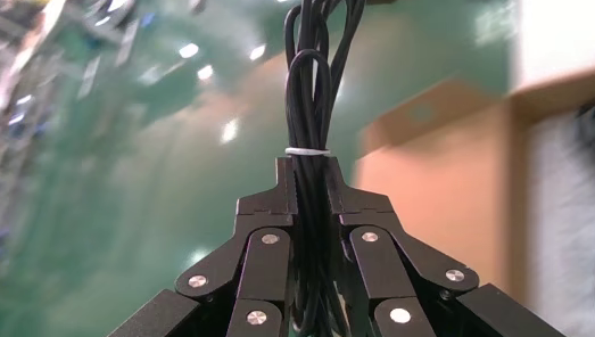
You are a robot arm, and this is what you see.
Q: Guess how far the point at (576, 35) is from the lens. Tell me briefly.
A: Measured from the camera, the point at (576, 35) is 49.9 cm away.
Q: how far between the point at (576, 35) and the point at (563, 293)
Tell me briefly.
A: Taking depth into account, the point at (576, 35) and the point at (563, 293) are 25.9 cm apart.
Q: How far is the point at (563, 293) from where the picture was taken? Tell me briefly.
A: The point at (563, 293) appears at a camera distance of 40.0 cm.
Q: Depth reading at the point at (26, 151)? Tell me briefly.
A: The point at (26, 151) has a depth from the camera of 319.0 cm.
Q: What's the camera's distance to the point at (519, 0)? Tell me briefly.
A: The point at (519, 0) appears at a camera distance of 56.4 cm.
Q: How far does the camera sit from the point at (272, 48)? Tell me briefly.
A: Measured from the camera, the point at (272, 48) is 238.8 cm away.
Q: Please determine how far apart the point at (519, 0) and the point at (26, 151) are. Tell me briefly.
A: As the crow flies, the point at (519, 0) to the point at (26, 151) is 333.1 cm.
